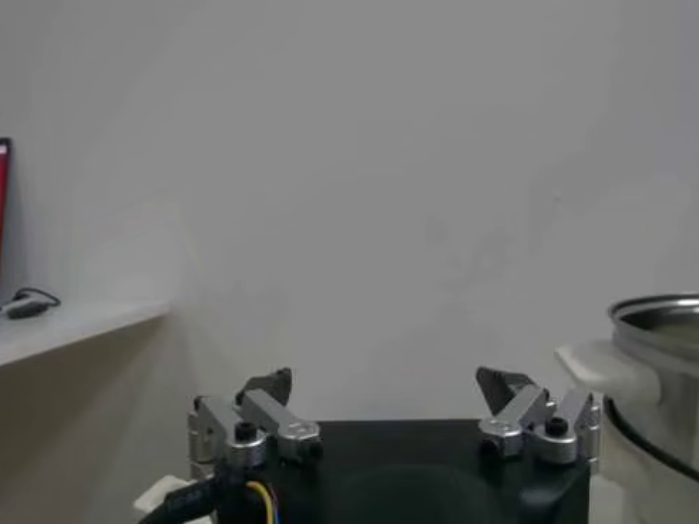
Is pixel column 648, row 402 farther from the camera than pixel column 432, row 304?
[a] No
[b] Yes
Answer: a
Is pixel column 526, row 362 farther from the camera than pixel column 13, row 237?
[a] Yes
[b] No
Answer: b
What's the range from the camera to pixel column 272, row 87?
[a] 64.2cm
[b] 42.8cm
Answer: a
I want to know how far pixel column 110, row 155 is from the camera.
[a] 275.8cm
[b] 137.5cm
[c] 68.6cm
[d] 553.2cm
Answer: c
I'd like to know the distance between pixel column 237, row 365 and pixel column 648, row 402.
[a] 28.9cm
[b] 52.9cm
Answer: b
